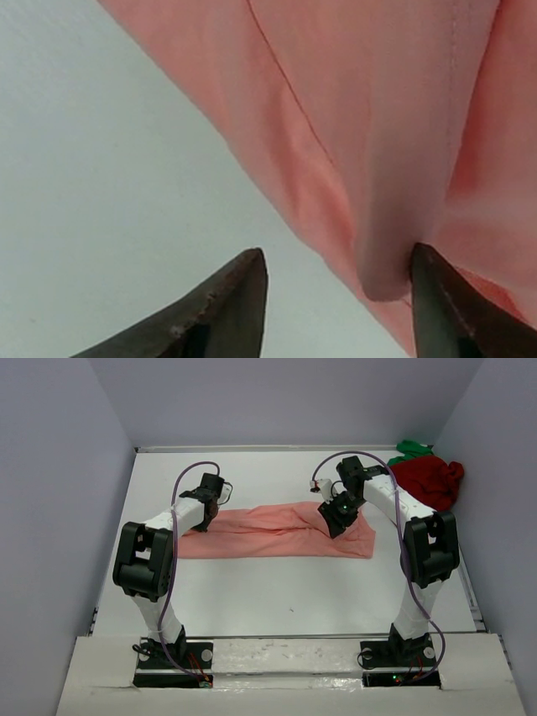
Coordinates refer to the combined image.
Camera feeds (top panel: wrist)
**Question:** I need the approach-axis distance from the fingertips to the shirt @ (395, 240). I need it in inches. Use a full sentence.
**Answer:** In the gripper's forward direction, the gap from the tips to the shirt @ (395, 240) measures 0.4 in.

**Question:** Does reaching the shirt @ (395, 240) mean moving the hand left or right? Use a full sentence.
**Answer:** To reach the shirt @ (395, 240), the hand has to go right.

